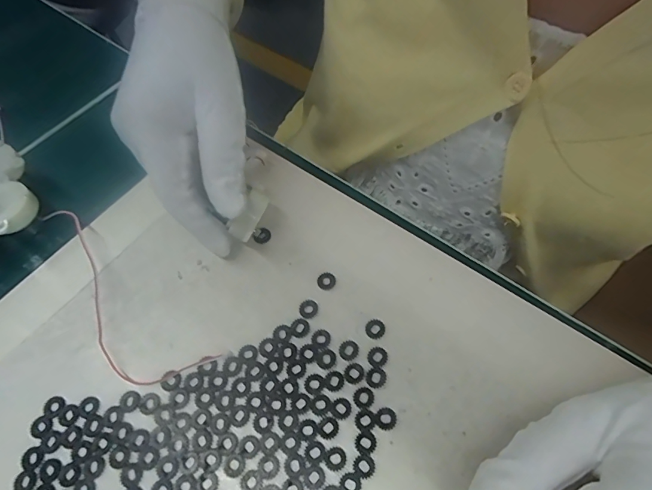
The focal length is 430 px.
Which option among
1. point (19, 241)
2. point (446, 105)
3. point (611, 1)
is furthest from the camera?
point (19, 241)

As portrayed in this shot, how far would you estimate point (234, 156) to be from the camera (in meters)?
0.230

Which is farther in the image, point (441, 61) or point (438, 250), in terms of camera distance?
point (438, 250)

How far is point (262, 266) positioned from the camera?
258 millimetres

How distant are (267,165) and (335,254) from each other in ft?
0.249

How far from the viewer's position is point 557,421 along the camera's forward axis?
0.591 ft

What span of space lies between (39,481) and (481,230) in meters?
0.287

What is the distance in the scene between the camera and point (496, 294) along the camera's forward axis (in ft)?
0.795

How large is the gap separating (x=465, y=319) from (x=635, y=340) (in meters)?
0.193

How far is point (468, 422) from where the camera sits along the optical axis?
0.208m

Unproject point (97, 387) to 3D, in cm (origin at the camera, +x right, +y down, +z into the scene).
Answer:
(-12.2, 7.6, 22.8)

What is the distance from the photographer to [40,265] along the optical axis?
0.268 metres

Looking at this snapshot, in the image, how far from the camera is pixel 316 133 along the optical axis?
14.82 inches

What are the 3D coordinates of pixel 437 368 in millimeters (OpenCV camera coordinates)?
(58, 64, 221)

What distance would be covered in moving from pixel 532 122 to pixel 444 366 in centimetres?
13.3

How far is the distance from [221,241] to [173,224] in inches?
1.83

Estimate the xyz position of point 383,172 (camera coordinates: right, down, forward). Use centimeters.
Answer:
(4.1, -5.2, 30.5)

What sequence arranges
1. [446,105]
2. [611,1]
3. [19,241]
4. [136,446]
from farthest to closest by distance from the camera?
1. [19,241]
2. [446,105]
3. [136,446]
4. [611,1]

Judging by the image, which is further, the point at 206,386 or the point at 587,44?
the point at 206,386

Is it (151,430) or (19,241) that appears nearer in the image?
(151,430)

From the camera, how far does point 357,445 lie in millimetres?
207

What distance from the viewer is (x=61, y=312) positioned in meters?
0.251

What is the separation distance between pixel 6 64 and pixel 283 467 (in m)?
0.402
